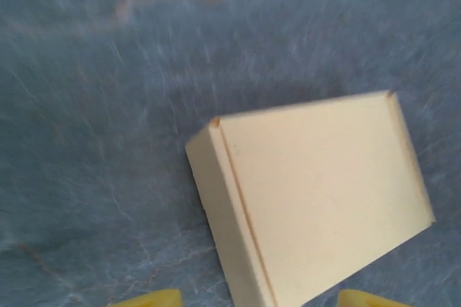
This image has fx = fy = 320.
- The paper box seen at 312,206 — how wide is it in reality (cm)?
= 10.2
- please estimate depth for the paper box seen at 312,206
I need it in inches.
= 6.9
